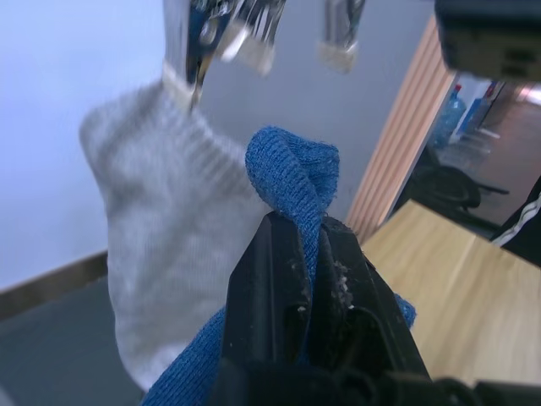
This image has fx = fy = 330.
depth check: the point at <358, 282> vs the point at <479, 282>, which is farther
the point at <479, 282>
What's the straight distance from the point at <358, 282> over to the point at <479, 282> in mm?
365 mm
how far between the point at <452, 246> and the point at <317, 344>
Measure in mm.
400 mm
